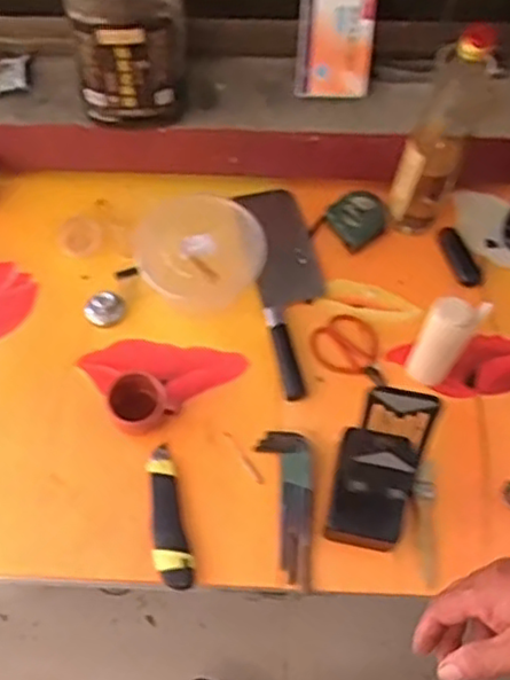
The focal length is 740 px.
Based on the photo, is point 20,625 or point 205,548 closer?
point 205,548

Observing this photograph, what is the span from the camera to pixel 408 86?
3.198ft

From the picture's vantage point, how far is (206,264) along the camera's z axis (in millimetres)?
831

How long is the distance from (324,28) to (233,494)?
541 millimetres

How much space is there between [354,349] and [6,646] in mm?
776

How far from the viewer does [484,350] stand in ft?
2.953

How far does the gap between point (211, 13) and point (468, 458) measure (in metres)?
0.611

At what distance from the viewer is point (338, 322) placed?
0.921 meters

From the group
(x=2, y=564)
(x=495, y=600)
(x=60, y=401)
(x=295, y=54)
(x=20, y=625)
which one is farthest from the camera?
(x=20, y=625)

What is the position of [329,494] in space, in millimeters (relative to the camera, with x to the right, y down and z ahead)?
(79, 165, 785)

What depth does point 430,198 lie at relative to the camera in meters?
1.004

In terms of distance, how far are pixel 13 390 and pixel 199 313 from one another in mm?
236

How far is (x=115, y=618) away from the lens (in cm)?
119.5

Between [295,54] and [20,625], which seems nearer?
[295,54]

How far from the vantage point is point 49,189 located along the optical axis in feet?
3.182

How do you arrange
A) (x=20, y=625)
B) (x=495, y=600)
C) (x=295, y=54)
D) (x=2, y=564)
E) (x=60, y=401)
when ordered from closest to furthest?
(x=495, y=600) → (x=2, y=564) → (x=60, y=401) → (x=295, y=54) → (x=20, y=625)

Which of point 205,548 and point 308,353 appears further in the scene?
point 308,353

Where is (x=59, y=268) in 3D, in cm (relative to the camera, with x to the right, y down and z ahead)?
(-24.4, -8.7, 92.2)

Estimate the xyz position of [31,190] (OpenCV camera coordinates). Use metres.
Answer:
(-0.290, -0.191, 0.969)

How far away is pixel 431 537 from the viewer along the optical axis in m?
0.772

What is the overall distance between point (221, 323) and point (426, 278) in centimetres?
26.2

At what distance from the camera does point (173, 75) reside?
2.861 feet

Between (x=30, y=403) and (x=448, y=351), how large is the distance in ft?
1.519
